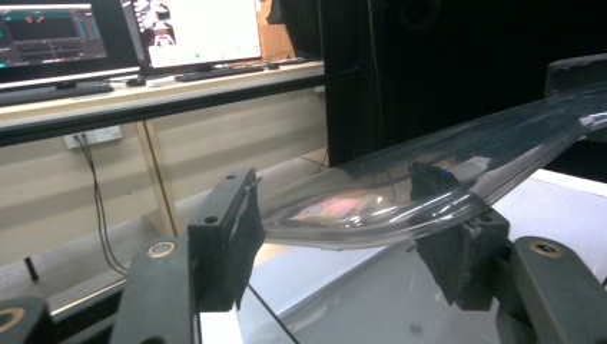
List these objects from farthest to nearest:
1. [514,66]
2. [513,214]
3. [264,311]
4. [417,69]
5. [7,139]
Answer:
[417,69]
[514,66]
[7,139]
[513,214]
[264,311]

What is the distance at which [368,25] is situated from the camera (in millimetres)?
1277

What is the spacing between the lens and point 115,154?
1.17 meters

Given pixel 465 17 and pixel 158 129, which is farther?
pixel 158 129

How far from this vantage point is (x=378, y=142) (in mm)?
1471

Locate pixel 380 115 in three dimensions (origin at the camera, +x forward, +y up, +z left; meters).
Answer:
(1.429, 0.262, -0.349)

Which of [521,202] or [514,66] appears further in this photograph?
[514,66]

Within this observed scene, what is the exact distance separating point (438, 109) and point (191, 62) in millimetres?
1195

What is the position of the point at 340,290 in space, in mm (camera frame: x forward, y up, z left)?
(279, -106, -32)

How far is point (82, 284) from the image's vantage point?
1306mm

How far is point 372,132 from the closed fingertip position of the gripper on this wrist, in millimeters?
1396

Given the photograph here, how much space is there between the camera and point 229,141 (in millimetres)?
1490

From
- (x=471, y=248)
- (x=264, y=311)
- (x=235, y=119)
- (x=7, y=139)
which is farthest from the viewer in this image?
(x=235, y=119)

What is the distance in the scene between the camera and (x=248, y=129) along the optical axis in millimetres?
1532

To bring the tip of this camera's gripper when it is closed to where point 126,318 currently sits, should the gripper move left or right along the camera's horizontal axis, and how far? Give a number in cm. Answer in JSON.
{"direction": "left", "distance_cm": 3.8}

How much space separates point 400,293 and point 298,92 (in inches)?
58.38

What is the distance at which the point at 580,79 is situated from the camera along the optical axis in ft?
0.69

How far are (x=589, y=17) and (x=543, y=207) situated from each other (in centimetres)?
90.9

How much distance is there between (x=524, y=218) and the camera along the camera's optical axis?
1.182ft

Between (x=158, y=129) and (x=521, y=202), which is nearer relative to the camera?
(x=521, y=202)

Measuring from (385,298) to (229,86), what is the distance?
97.4cm

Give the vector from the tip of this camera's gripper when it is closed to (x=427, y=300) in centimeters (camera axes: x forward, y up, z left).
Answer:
(14.9, -10.1, -9.5)

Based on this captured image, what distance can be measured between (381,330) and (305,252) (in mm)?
114

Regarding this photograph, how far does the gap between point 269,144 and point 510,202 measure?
4.390ft

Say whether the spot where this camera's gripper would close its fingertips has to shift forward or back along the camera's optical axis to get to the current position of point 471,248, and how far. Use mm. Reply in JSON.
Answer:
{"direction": "back", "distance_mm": 43}

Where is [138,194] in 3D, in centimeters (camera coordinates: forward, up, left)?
(127.9, -9.0, 68.5)

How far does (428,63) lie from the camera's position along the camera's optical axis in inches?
51.16
